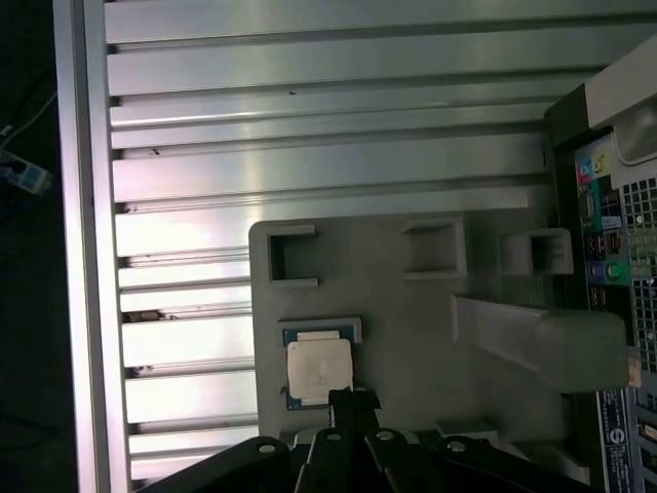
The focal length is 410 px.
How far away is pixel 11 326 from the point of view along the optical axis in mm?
1086

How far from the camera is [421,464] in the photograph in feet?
0.31

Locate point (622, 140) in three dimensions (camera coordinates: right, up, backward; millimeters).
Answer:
(177, 67, -242)

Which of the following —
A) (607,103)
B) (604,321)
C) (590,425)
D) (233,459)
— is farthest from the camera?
(590,425)

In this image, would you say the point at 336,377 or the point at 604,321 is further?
the point at 336,377

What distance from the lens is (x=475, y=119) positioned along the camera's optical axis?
0.30 meters

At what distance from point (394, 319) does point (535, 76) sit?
8.35 inches

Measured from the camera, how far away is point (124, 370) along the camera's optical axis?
0.949ft

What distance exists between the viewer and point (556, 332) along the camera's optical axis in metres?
0.15

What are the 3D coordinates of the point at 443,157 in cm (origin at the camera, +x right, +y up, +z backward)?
(8.6, 6.9, -30.0)

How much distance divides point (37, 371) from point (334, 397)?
124.7 centimetres

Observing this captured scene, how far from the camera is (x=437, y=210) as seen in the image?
29.8 cm

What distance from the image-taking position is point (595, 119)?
24.1 cm

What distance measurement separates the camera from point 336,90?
301 mm

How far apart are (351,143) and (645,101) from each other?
0.568ft

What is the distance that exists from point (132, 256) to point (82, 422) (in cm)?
12.3

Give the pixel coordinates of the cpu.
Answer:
(319, 371)

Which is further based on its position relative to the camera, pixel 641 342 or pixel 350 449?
pixel 641 342
